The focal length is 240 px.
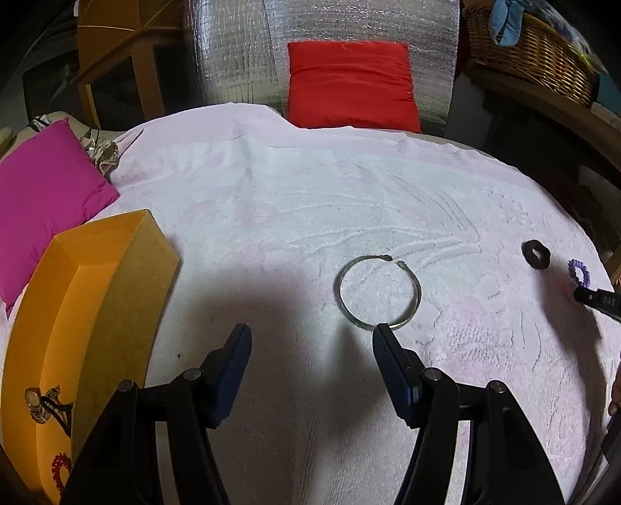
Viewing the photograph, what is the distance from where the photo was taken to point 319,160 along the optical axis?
334mm

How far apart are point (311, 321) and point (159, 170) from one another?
47.1 cm

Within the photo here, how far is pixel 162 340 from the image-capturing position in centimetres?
15.8

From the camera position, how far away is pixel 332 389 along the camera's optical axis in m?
0.131

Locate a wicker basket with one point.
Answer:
(531, 54)

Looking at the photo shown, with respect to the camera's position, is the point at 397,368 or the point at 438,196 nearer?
the point at 397,368

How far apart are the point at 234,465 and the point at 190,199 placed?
1.017ft

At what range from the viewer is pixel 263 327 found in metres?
0.162

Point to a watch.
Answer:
(37,402)

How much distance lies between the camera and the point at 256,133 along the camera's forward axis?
15.42 inches

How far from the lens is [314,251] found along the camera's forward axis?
20.4 cm

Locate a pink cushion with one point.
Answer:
(46, 194)

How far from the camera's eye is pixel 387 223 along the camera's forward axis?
22.5 centimetres

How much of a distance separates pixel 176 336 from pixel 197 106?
3.264 feet

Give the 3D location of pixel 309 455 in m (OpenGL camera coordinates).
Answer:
(0.000, -0.106, -0.105)

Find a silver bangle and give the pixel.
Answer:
(380,291)

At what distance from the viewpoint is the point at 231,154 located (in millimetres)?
376

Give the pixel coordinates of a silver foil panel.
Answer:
(240, 58)

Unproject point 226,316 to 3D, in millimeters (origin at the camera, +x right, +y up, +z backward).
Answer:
(-63, -37, -170)

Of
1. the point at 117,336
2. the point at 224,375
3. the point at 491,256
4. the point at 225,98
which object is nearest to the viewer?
the point at 224,375

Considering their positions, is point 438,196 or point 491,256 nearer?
point 491,256

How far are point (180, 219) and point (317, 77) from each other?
61.8cm

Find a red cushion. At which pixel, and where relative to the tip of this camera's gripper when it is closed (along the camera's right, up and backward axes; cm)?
[349, 85], offset (11.5, 56.3, -41.1)
